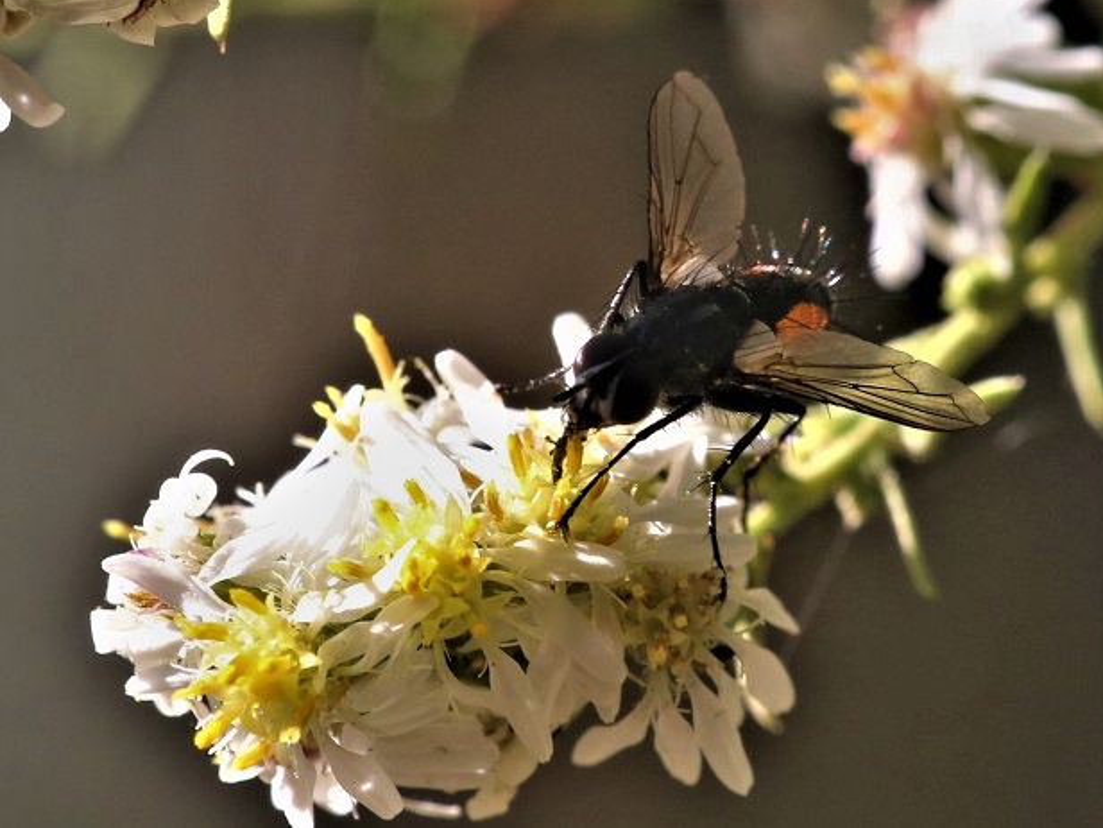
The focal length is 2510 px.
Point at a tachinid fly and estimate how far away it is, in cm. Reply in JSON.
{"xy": [727, 319], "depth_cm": 6.0}
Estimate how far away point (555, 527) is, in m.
0.055
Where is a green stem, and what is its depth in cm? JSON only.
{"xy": [1010, 307], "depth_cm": 7.0}
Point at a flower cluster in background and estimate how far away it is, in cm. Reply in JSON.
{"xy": [960, 106], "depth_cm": 7.6}
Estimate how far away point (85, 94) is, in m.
0.091
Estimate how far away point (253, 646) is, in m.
0.055
